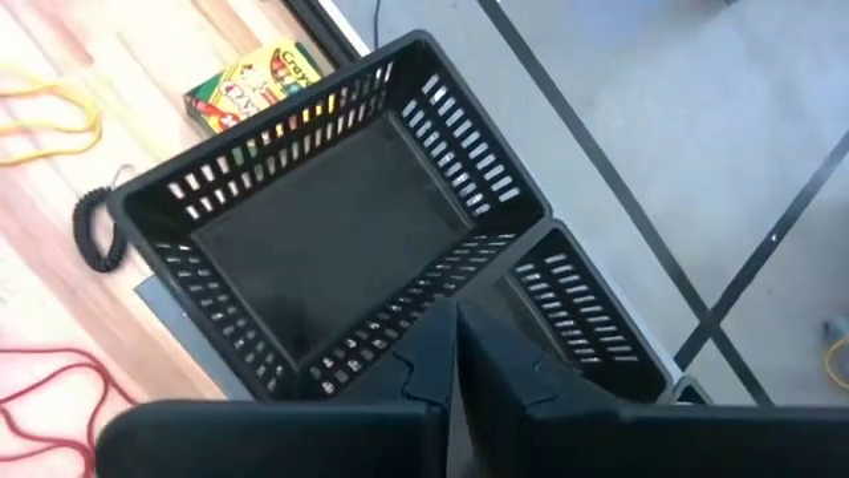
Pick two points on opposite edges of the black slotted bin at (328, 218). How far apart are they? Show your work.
Real size: about 15.5 cm
Opposite edges: (192, 318), (477, 103)
Size in the image = sqrt((477 - 192)^2 + (318 - 103)^2) = 357 px
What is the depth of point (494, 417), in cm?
7.7
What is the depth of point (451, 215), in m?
0.253
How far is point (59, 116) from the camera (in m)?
0.310
